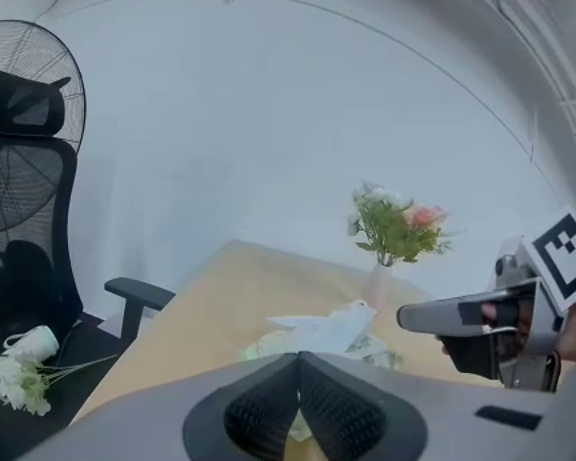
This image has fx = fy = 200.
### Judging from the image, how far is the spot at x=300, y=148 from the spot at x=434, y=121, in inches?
32 inches

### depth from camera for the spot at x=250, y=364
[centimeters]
9 centimeters

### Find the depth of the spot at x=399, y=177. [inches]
38 inches

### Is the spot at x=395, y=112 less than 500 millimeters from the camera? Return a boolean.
false

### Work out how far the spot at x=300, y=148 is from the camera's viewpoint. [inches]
35 inches

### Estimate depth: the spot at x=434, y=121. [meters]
0.95 meters

